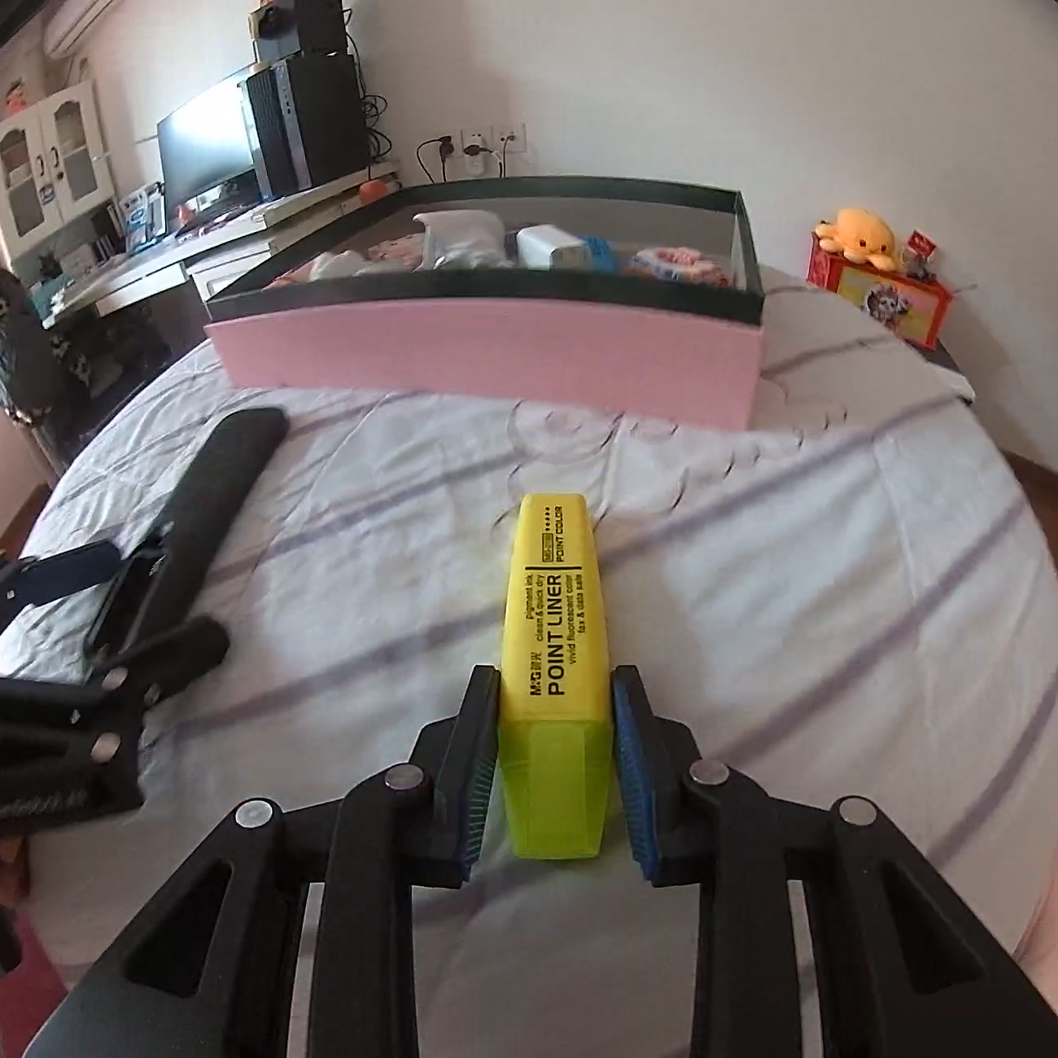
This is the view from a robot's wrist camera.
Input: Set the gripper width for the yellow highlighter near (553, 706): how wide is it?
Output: 24 millimetres
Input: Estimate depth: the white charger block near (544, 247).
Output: 224 millimetres
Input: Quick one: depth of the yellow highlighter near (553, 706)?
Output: 105 millimetres
